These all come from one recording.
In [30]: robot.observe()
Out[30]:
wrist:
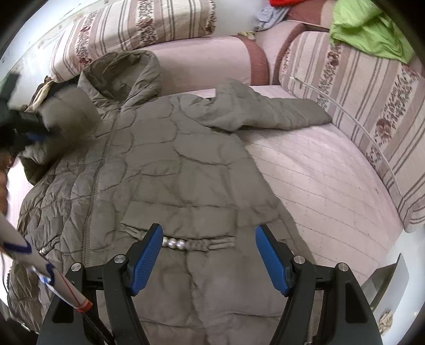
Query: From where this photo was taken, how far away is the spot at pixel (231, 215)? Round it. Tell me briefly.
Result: Its depth is about 19 cm.
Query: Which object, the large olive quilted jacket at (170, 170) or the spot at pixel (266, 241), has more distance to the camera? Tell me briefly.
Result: Looks like the large olive quilted jacket at (170, 170).
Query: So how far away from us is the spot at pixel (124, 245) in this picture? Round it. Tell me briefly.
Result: That's 16 cm.
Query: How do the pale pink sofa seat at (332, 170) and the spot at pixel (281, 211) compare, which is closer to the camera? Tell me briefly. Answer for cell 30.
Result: The nearer one is the spot at pixel (281, 211).
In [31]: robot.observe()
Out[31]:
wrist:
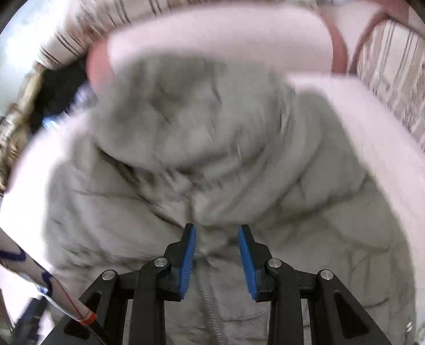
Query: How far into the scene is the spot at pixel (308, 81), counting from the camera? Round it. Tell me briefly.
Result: 37 cm.
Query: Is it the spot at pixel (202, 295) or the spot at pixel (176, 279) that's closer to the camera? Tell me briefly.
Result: Pretty sure it's the spot at pixel (176, 279).
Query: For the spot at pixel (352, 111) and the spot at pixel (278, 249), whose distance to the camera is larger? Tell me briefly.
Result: The spot at pixel (352, 111) is further away.
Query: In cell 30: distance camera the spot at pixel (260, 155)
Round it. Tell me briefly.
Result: It's roughly 30 cm from the lens.
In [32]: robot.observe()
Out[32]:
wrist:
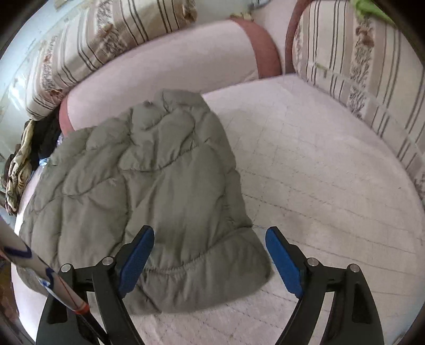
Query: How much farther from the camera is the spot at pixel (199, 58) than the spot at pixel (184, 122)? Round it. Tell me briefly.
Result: 20 cm, approximately.
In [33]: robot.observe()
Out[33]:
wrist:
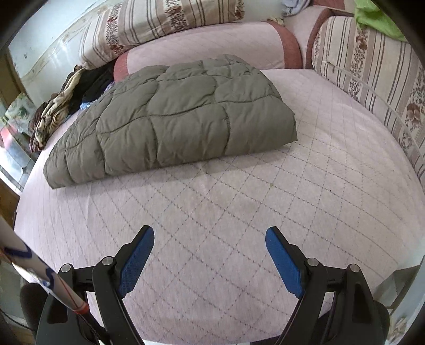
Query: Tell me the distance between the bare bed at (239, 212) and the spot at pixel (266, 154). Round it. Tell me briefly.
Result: Around 11 cm, point to point.
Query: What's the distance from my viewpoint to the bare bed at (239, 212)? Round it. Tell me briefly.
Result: That's 20 cm.
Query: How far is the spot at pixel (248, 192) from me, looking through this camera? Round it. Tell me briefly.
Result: 22 cm, roughly.
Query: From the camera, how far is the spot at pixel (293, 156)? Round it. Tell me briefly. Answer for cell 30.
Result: It's roughly 30 cm from the lens.
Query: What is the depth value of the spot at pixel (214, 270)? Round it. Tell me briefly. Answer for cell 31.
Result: I'd say 14 cm.
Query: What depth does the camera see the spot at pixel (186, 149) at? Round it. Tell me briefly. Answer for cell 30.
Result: About 27 cm.
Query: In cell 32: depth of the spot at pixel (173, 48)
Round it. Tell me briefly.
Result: I'd say 37 cm.
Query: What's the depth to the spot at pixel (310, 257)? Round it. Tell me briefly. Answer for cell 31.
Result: Estimated at 12 cm.
